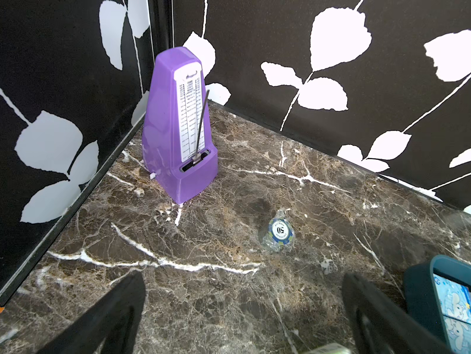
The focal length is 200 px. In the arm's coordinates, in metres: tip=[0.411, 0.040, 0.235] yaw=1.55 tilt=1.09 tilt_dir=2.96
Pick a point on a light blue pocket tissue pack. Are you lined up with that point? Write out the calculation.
Light blue pocket tissue pack: pixel (464, 337)
Spot straight below the gripper: (202, 304)
Gap right in the image: about 0.377 m
Gap up in the image: about -0.037 m
Image right, in the arm's axes = (cos(yaw), sin(yaw)) = (cos(1.55), sin(1.55)) = (0.021, 1.000)
Image up, in the arm's axes = (-sin(yaw), cos(yaw)) = (-1.000, 0.021)
Move = gap right * image right + gap up * image up = 0.377 * (0.021, 1.000) + (-0.037) * (-1.000, 0.021) = (0.045, 0.376) m
Target = tip + move = (0.411, 0.040) + (0.045, 0.376) = (0.456, 0.416) m
Length of the move = sqrt(0.045^2 + 0.376^2) = 0.379 m
Lined up (within 0.02 m)? 0.379 >= 0.02, so no
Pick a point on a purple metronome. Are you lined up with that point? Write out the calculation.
Purple metronome: pixel (184, 166)
Spot straight below the gripper: (202, 304)
Gap right in the image: about -0.052 m
Gap up in the image: about 0.159 m
Image right, in the arm's axes = (cos(yaw), sin(yaw)) = (cos(1.55), sin(1.55)) = (0.021, 1.000)
Image up, in the arm's axes = (-sin(yaw), cos(yaw)) = (-1.000, 0.021)
Move = gap right * image right + gap up * image up = -0.052 * (0.021, 1.000) + 0.159 * (-1.000, 0.021) = (-0.160, -0.049) m
Target = tip + move = (0.411, 0.040) + (-0.160, -0.049) = (0.251, -0.009) m
Length of the move = sqrt((-0.160)^2 + (-0.049)^2) = 0.167 m
Lined up (within 0.02 m)? 0.167 >= 0.02, so no
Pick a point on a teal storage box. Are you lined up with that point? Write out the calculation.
Teal storage box: pixel (419, 286)
Spot straight below the gripper: (202, 304)
Gap right in the image: about 0.348 m
Gap up in the image: about 0.023 m
Image right, in the arm's axes = (cos(yaw), sin(yaw)) = (cos(1.55), sin(1.55)) = (0.021, 1.000)
Image up, in the arm's axes = (-sin(yaw), cos(yaw)) = (-1.000, 0.021)
Move = gap right * image right + gap up * image up = 0.348 * (0.021, 1.000) + 0.023 * (-1.000, 0.021) = (-0.016, 0.348) m
Target = tip + move = (0.411, 0.040) + (-0.016, 0.348) = (0.395, 0.388) m
Length of the move = sqrt((-0.016)^2 + 0.348^2) = 0.348 m
Lined up (within 0.02 m)? 0.348 >= 0.02, so no
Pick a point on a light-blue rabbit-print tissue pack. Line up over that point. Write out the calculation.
Light-blue rabbit-print tissue pack: pixel (453, 293)
Spot straight below the gripper: (202, 304)
Gap right in the image: about 0.393 m
Gap up in the image: about 0.015 m
Image right, in the arm's axes = (cos(yaw), sin(yaw)) = (cos(1.55), sin(1.55)) = (0.021, 1.000)
Image up, in the arm's axes = (-sin(yaw), cos(yaw)) = (-1.000, 0.021)
Move = gap right * image right + gap up * image up = 0.393 * (0.021, 1.000) + 0.015 * (-1.000, 0.021) = (-0.007, 0.393) m
Target = tip + move = (0.411, 0.040) + (-0.007, 0.393) = (0.404, 0.433) m
Length of the move = sqrt((-0.007)^2 + 0.393^2) = 0.393 m
Lined up before moving (within 0.02 m)? 0.393 >= 0.02, so no
